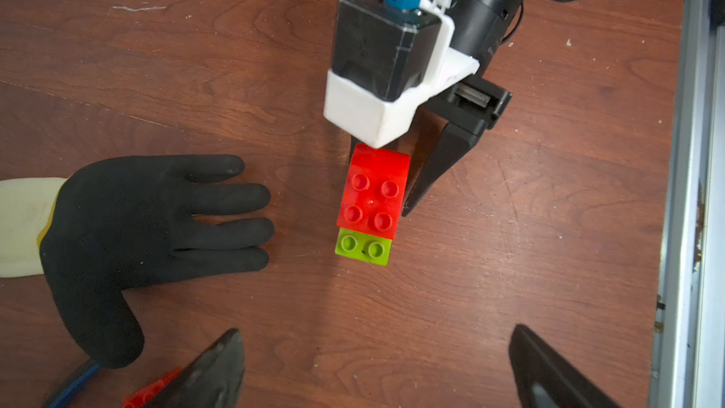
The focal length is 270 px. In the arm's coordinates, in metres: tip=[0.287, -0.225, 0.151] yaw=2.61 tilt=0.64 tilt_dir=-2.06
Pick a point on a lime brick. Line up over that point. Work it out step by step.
Lime brick: at (362, 248)
Where the gripper would land: (386, 270)
Error right in the image ≈ -0.014 m
Error up in the image ≈ 0.022 m
Image right, in the arm's axes = (cos(yaw), sin(yaw)) = (cos(2.61), sin(2.61)) = (-0.862, 0.507)
Image up, in the arm's axes = (-sin(yaw), cos(yaw)) = (-0.507, -0.862)
Move = error right × image right + error up × image up = -0.014 × (-0.862, 0.507) + 0.022 × (-0.507, -0.862) = (0.001, -0.026) m
Goal = tip + move = (0.287, -0.225) + (0.001, -0.026) = (0.288, -0.251) m
Distance to move = √(0.001² + (-0.026)²) = 0.026 m
Already lined up (within 0.02 m)? 0.026 ≥ 0.02, so no
